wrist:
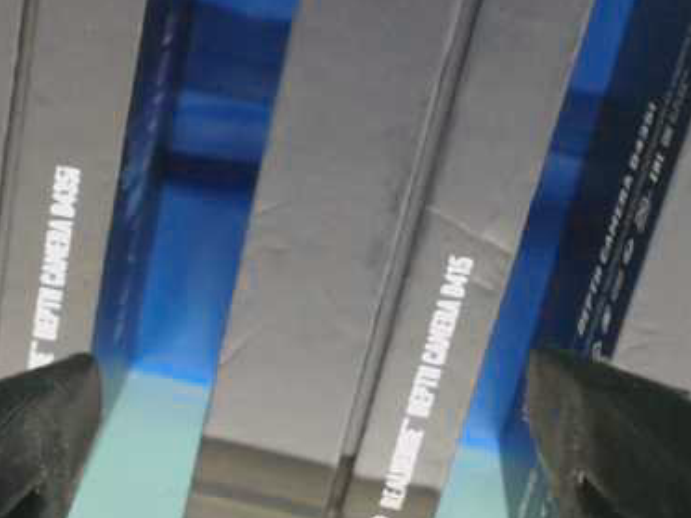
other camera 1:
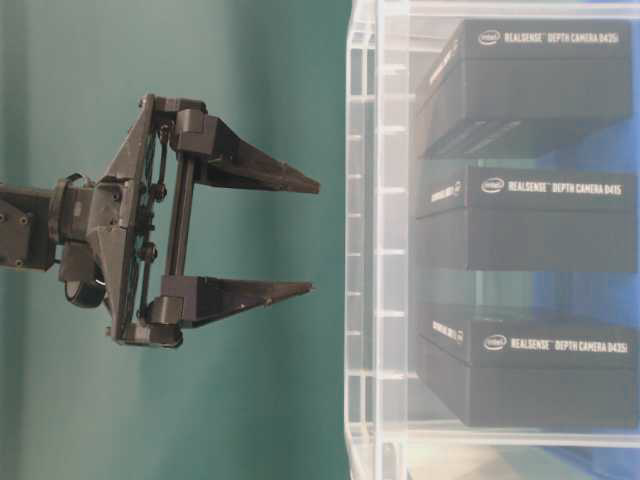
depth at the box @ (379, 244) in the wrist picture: 0.245 m
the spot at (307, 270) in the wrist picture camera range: 0.247 m
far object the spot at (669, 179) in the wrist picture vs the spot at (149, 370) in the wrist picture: The spot at (149, 370) in the wrist picture
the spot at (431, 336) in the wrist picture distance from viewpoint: 0.251 m
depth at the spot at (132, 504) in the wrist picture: 0.358 m
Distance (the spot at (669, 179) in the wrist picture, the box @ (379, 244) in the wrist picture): 0.058 m
